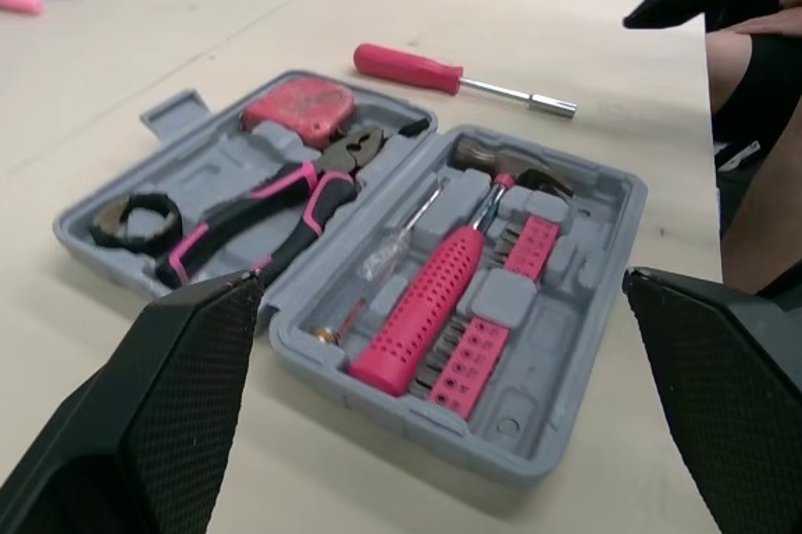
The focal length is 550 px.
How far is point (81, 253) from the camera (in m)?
0.236
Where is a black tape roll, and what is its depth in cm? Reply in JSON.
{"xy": [109, 223], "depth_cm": 25.3}
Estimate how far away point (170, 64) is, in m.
0.417
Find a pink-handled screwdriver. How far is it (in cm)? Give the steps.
Pixel: (374, 60)
Edges: (353, 55), (575, 110)
Span in pixels = √((575 - 353)² + (110 - 55)²) = 229 px
Physical span ≈ 17.0 cm
Distance = focal length × physical span / span in pixels = 550 × 17.0 / 229 = 40.8 cm
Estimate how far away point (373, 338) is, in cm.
21.0
